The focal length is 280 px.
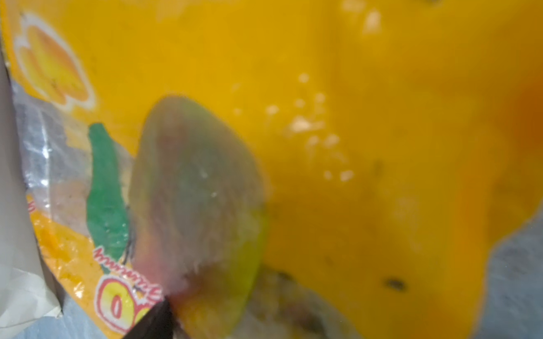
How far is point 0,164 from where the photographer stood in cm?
21.0

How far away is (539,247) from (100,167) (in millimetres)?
131

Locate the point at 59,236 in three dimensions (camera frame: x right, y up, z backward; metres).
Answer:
(-0.087, -0.026, -0.118)

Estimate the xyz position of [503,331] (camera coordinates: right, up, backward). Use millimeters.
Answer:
(69, -45, -82)

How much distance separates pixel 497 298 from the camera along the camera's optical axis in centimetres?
8.1

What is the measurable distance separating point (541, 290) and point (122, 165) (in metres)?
0.124

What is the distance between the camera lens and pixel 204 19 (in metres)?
0.060

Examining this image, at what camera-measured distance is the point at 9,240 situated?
20.7cm

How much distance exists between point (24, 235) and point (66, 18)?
204 mm

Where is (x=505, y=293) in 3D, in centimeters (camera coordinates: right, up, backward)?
(6.8, -3.4, -8.0)

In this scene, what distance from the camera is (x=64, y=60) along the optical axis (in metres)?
0.086

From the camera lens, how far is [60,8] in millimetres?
80

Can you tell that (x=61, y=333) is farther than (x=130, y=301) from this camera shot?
Yes

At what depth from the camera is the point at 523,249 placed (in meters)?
0.076

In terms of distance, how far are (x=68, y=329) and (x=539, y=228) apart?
344 mm

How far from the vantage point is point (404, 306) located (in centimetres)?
7.0

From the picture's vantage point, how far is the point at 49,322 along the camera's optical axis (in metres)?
0.290

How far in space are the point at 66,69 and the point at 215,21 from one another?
0.190 ft
